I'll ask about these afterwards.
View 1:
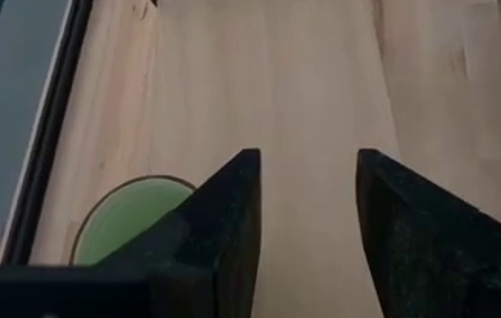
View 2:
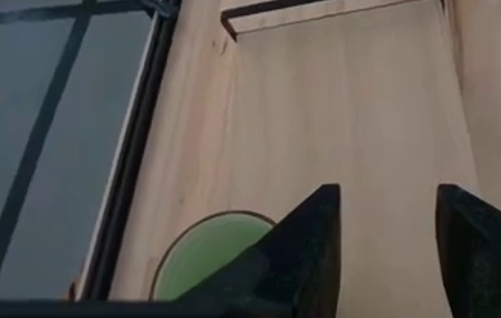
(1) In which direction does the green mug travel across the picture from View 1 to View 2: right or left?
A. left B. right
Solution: B
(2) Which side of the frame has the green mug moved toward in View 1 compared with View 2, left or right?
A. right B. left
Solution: B
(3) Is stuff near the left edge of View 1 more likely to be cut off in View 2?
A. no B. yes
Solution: A
